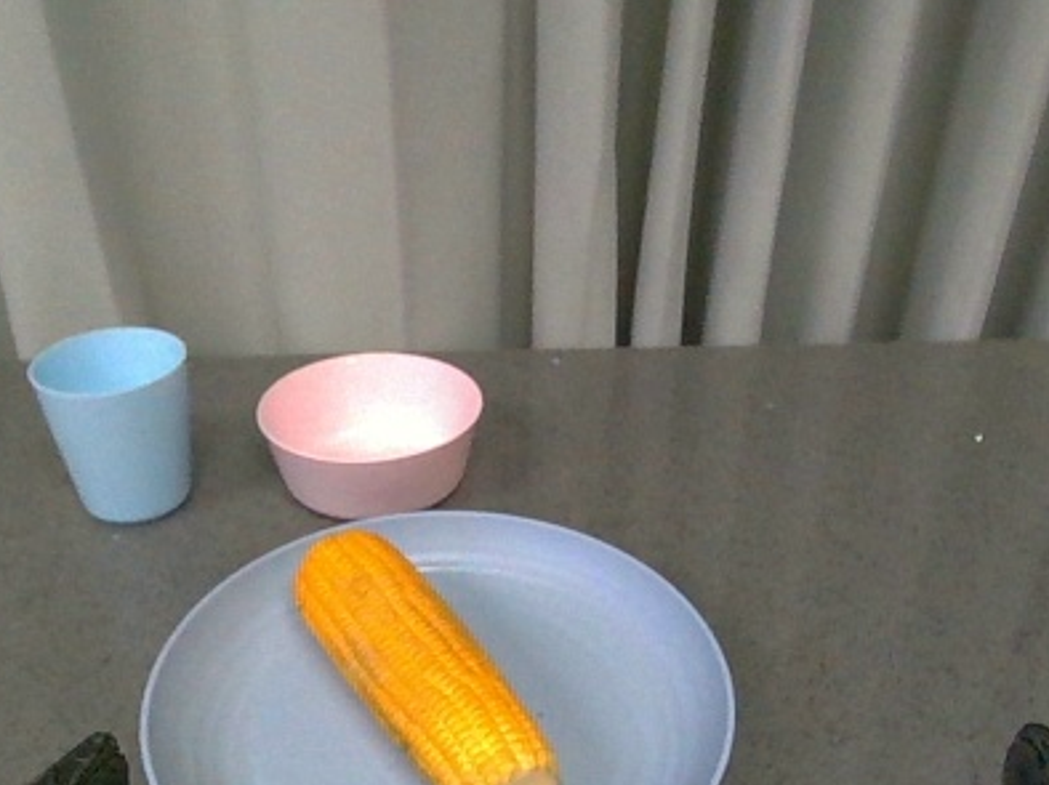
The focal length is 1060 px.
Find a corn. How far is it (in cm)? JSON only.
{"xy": [419, 679], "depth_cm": 38.2}
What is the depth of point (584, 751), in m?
0.407
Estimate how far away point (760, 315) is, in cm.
71.6
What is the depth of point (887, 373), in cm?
69.4
